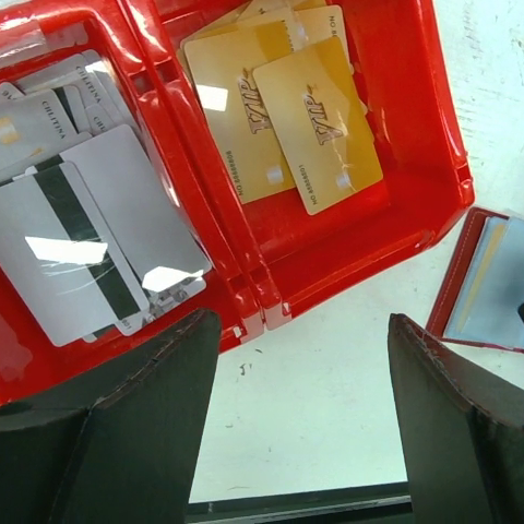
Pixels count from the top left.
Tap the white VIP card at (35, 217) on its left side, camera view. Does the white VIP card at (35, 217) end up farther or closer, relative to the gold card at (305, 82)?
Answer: closer
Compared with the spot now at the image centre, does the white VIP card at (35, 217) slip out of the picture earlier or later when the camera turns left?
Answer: later
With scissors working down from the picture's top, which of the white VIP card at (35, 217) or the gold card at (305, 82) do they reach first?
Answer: the gold card
